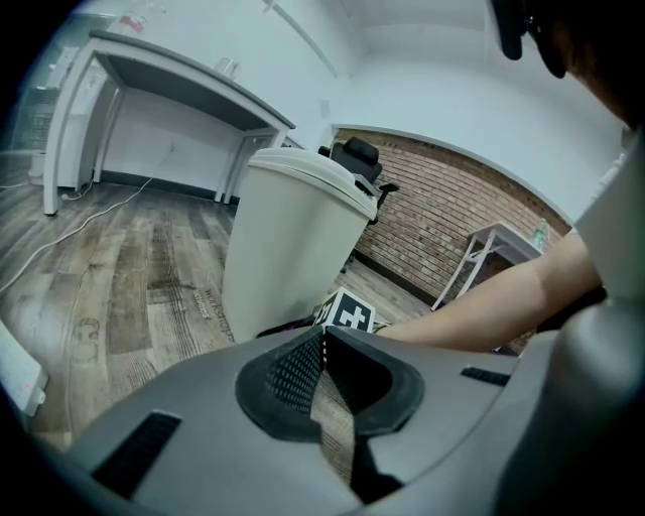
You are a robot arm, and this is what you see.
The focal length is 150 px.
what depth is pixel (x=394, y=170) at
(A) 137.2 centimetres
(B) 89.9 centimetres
A

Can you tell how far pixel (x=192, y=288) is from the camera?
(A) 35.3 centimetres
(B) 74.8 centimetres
A

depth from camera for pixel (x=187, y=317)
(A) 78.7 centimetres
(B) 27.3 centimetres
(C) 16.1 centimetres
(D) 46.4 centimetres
B

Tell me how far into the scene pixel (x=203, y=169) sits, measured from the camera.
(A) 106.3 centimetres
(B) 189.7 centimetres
A

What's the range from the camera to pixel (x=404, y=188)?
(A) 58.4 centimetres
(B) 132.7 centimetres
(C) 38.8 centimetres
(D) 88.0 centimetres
B

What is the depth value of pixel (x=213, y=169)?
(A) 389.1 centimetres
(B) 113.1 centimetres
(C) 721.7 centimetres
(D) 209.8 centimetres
B

